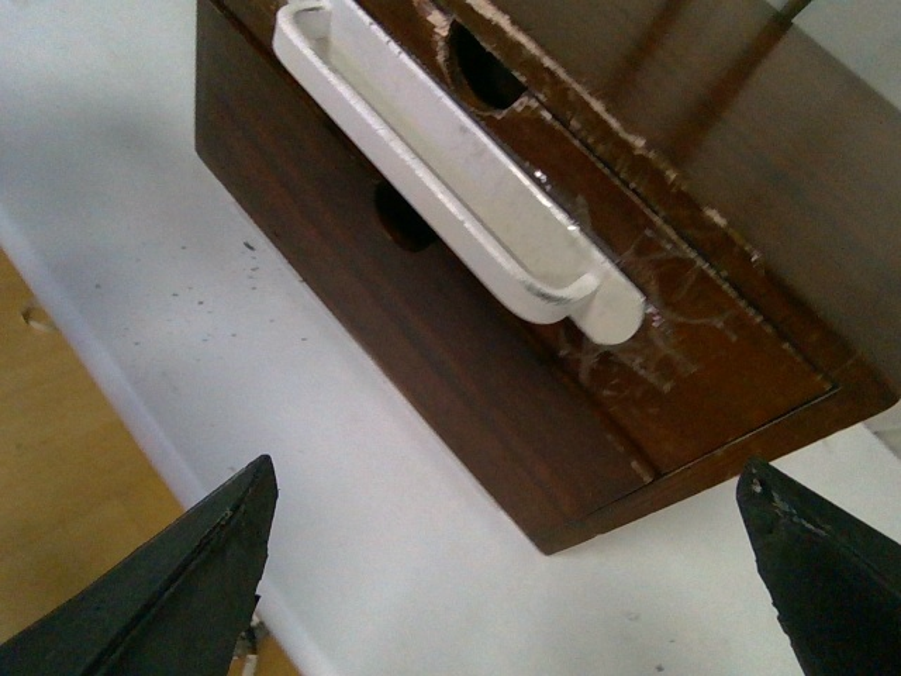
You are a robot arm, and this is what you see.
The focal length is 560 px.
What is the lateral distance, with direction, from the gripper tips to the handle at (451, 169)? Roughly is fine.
Maybe 8 millimetres left.
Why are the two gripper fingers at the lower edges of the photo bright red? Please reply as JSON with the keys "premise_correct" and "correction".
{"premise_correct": false, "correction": "The two gripper fingers are black, not bright red."}
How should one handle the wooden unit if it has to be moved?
Support the wooden unit by its main body rather than pulling on the piece attached to its front.
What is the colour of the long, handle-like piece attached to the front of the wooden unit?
White or off-white.
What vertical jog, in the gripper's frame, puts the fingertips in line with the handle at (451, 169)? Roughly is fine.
18 millimetres up in the wrist view.
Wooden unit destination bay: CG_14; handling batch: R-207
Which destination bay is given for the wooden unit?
CG_14
